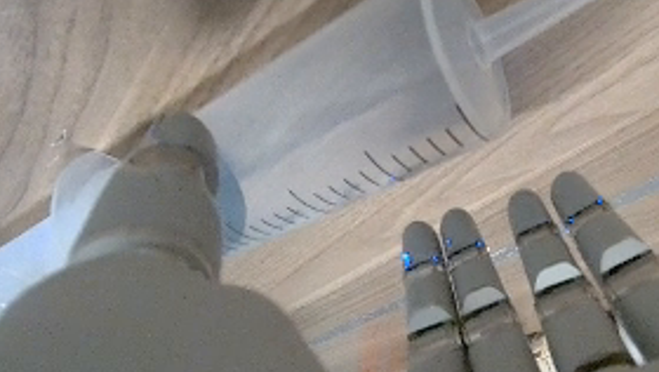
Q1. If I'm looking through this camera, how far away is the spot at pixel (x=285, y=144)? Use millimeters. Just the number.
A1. 163

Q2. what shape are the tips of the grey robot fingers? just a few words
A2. rounded, like blunt domes

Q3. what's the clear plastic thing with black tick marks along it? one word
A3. syringe

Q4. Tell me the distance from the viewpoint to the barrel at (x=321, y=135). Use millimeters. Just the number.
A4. 156

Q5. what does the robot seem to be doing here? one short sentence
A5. it seems to be reaching for or handling a big plastic syringe on a wooden surface.

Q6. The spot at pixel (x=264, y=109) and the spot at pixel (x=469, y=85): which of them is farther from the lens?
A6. spot at pixel (x=264, y=109)

